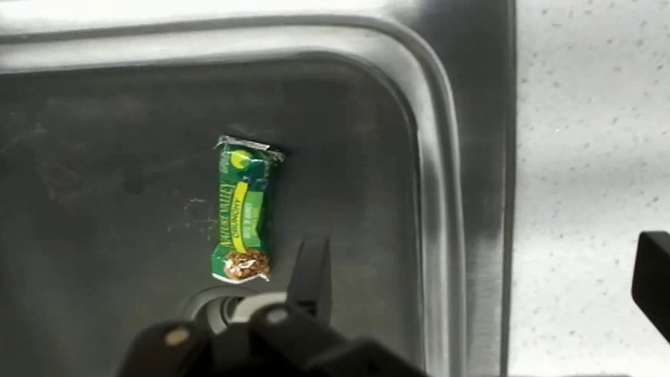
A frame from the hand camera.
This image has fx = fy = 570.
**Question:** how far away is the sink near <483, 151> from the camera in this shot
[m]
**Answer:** approximately 0.29 metres

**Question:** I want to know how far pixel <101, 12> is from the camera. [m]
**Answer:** approximately 0.28 metres

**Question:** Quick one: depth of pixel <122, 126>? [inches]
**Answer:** approximately 18 inches

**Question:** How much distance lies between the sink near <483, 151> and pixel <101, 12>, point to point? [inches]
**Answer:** approximately 8 inches

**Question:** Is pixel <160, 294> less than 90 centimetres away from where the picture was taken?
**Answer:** yes

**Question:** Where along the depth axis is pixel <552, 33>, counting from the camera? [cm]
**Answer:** approximately 26 centimetres

